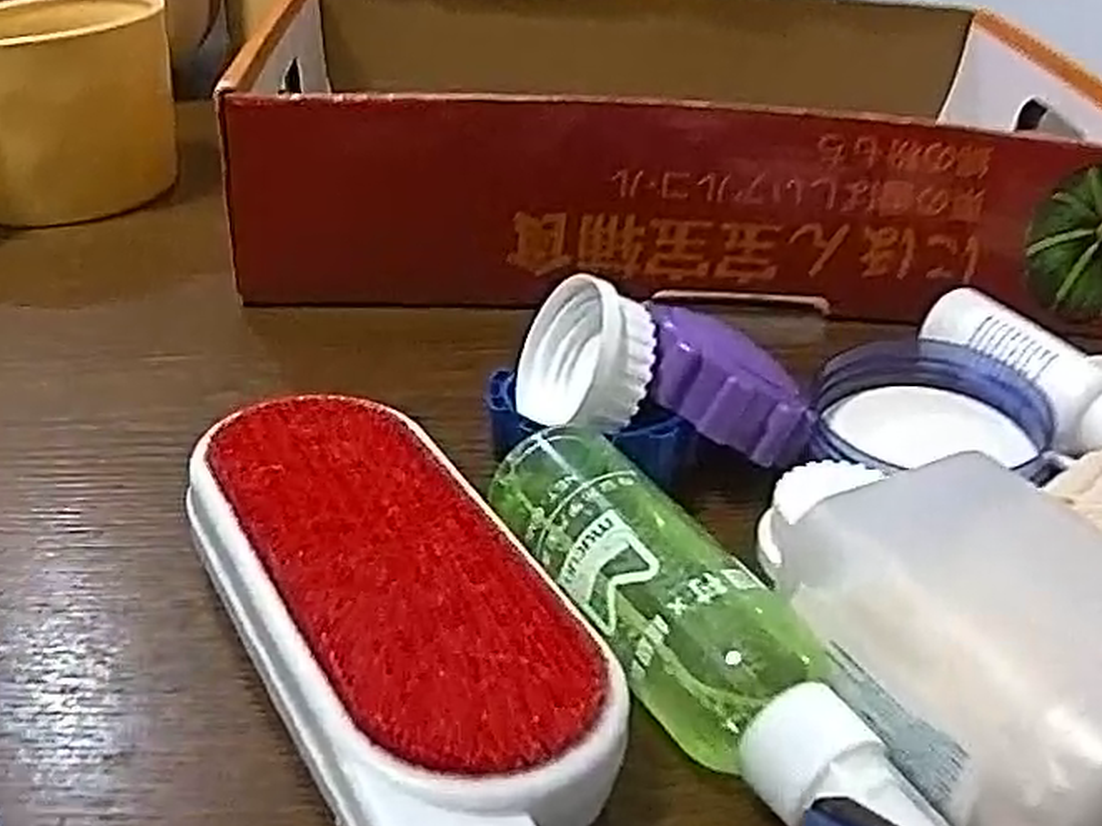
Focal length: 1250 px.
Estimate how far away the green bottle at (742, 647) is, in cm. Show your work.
Actual size ≈ 3.2 cm
Opposite edges: (660, 722), (788, 606)
Size in pixels = √((788 - 660)² + (722 - 606)²) = 173 px
Distance from the camera = focal length × actual size / size in pixels = 1250 × 3.2 / 173 = 23.1 cm
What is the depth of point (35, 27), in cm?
49.3
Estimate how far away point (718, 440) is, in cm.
28.6
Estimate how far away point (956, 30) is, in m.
0.530
